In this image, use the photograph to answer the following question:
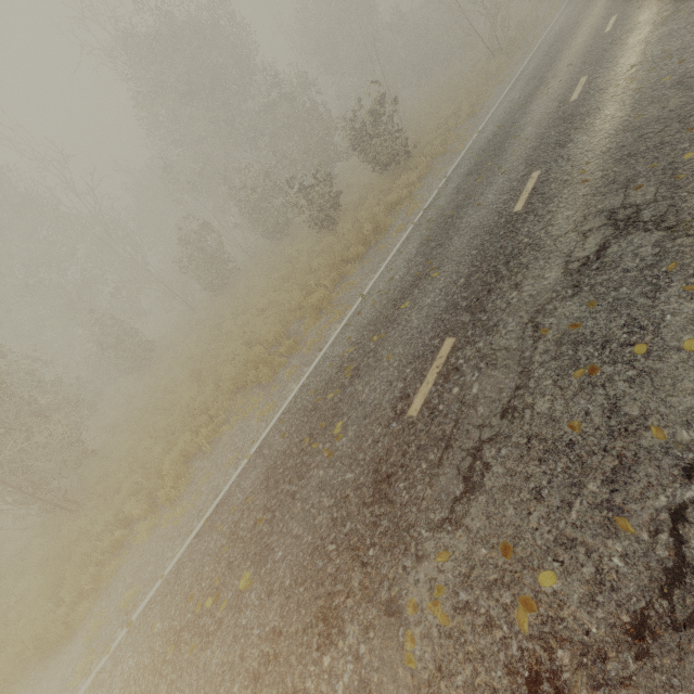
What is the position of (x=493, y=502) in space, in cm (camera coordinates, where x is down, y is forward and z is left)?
(157, 351, -149)

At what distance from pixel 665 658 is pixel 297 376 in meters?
7.34

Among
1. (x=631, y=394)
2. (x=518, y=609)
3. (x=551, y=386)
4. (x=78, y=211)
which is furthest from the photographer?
(x=78, y=211)

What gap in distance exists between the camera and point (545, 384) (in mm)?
4055

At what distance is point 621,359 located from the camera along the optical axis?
3734 millimetres

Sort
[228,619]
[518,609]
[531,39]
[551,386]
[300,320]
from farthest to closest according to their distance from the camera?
[531,39]
[300,320]
[228,619]
[551,386]
[518,609]

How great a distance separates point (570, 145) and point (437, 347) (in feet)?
19.3

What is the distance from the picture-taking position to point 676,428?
3045 mm

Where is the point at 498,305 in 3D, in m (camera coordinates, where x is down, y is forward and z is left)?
(-0.66, 5.48, -2.39)

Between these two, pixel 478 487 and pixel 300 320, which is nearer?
pixel 478 487

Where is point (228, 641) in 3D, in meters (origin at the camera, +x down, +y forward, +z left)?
(3.66, 4.31, 1.47)

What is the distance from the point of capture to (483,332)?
5.27 metres

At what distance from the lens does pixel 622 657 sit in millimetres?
2357

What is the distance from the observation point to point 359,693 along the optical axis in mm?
3092

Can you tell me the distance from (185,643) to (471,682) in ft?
13.2

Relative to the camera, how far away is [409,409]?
511 cm

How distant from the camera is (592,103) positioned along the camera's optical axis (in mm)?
8344

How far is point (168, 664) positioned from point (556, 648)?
16.1ft

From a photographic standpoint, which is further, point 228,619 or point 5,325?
point 5,325

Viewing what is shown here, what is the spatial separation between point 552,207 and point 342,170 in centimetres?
2412

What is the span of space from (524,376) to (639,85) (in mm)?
8087

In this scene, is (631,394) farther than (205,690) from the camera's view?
No
